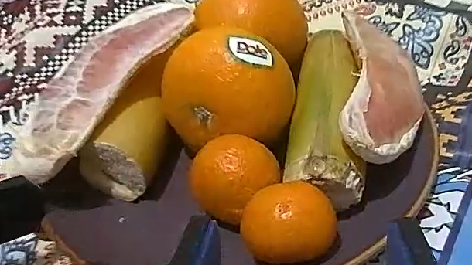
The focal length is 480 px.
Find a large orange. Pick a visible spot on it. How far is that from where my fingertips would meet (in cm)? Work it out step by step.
Where the fingertips would meet: pixel (303, 247), depth ≈ 12.9 cm
Large orange: pixel (225, 79), depth ≈ 19.6 cm
Ahead = object depth - fingertip depth = 19.6 - 12.9 = 6.7 cm
Right of the fingertips ≈ -3.2 cm
Down from the fingertips ≈ -5.1 cm
Straight-line distance = √(ahead² + right² + down²) = √(6.7² + (-3.2)² + (-5.1)²) = 9.0 cm
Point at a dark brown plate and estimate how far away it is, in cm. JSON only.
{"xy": [118, 239], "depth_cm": 18.7}
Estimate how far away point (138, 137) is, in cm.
20.5
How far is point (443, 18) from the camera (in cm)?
28.2
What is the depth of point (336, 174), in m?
0.178
